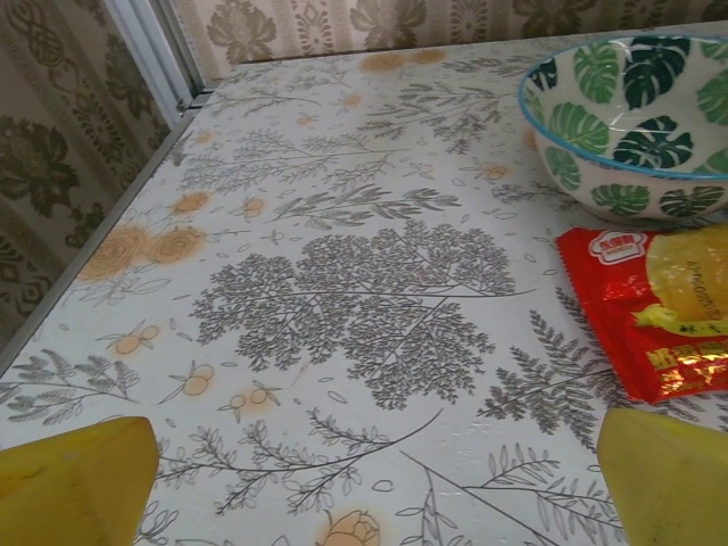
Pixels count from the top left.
1. How far does the hand need to go straight ahead to be even with the patterned bowl at [628, 113]?
18.6 centimetres
2. From the tips of the fingers, how far forward along the approach axis is the red snack packet at [651, 289]?
8.4 centimetres
3. up or down, gripper frame, gripper line to the patterned bowl at [628, 113], how far
4.6 centimetres up
4. So is the red snack packet at [651, 289] left of the fingers, or right of them?
Right
5. For the next grasp on the patterned bowl at [628, 113], shift left or shift right?
Right
